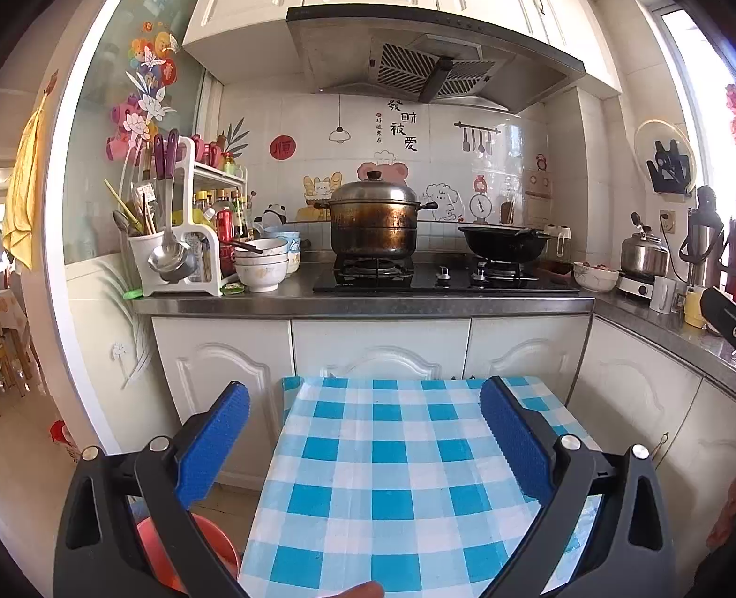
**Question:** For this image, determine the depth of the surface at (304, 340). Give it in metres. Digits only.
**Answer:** 0.631

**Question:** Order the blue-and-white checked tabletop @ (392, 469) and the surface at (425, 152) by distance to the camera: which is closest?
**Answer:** blue-and-white checked tabletop @ (392, 469)

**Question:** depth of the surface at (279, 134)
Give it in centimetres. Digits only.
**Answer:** 96.8

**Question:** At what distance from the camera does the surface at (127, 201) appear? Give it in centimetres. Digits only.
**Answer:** 45.2

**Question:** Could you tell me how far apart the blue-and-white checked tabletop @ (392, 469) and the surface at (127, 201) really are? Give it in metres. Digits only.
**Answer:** 0.763

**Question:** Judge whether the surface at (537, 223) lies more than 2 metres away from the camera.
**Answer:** Nope

